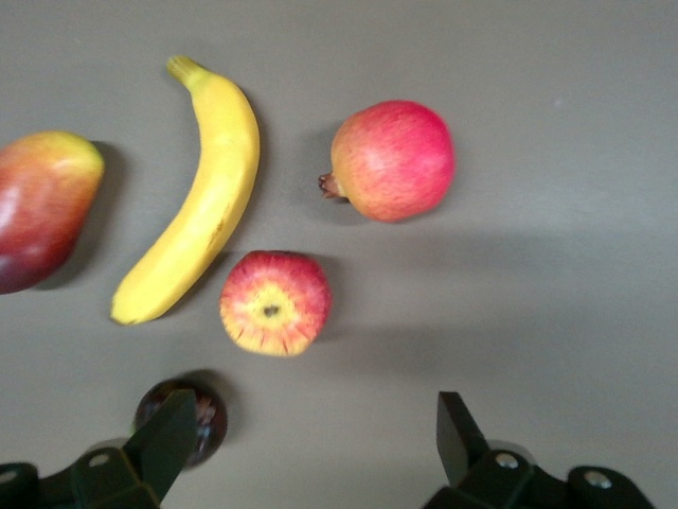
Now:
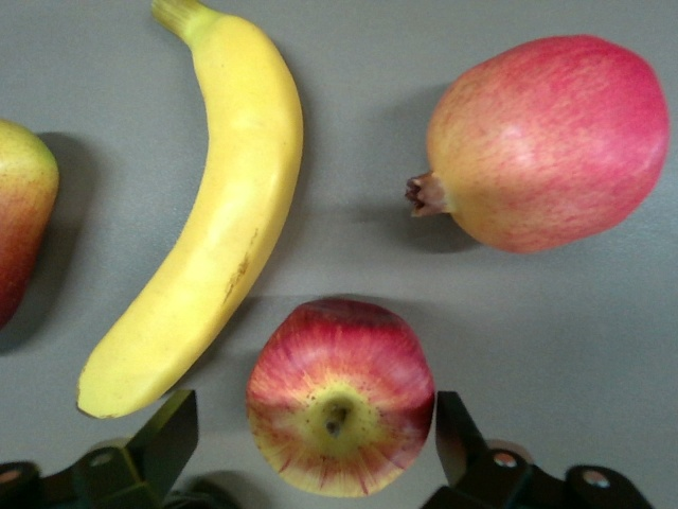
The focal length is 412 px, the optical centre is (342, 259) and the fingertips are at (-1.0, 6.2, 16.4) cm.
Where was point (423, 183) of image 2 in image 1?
[325, 179]
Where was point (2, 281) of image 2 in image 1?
[65, 235]
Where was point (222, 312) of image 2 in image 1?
[207, 254]
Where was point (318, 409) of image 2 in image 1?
[260, 302]
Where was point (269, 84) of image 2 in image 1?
[238, 118]
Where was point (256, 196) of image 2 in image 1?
[229, 184]
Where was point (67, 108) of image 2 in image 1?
[107, 126]
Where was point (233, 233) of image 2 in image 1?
[214, 206]
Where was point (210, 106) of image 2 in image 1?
[202, 129]
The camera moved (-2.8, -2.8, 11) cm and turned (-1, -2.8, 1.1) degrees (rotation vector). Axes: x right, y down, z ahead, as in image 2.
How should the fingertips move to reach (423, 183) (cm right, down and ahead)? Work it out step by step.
Same point in image 1: (325, 179)
Lens distortion: small
With the camera's turn undone = (325, 179) rotated by (1, 2.8, -1.1) degrees = (344, 172)
Shift in x = 344 - 423 = -79 px
Pixels from centre = 344 - 342 = 2 px
Depth = (focal length · move right - pixels from centre · move ahead) / shift = (412 · (-2.8) - 2 · 11) / (-79) = (-1153.6 - 22) / (-79) = -1175.6 / (-79) = 14.9 cm
Right of the camera = (x - centre x) · depth / focal length = (423 - 342) · 14.9 / 412 = 2.9 cm
Down from the camera = (y - centre y) · depth / focal length = (183 - 259) · 14.9 / 412 = -2.7 cm
Offset = (right, down, depth) - fingertips = (2.9, -2.7, 14.9) - (-1.0, 6.2, 16.4) = (3.9, -8.9, -1.5) cm
Between the fingers? no
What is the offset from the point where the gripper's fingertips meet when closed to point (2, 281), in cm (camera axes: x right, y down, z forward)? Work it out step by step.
Same point in image 1: (65, 235)
Lens distortion: small
With the camera's turn undone = (65, 235) rotated by (1, 2.8, -1.1) degrees = (93, 234)
Shift in x = 93 - 2 = 91 px
Pixels from centre = 93 - 342 = -249 px
Depth = (focal length · move right - pixels from centre · move ahead) / shift = (412 · (-2.8) - (-249) · 11) / 91 = (-1153.6 - (-2739)) / 91 = 1585.4 / 91 = 17.4 cm
Right of the camera ≈ -14.5 cm
Down from the camera ≈ 1.0 cm
Offset = (right, down, depth) - fingertips = (-14.5, 1.0, 17.4) - (-1.0, 6.2, 16.4) = (-13.5, -5.2, 1.0) cm
Between the fingers? no
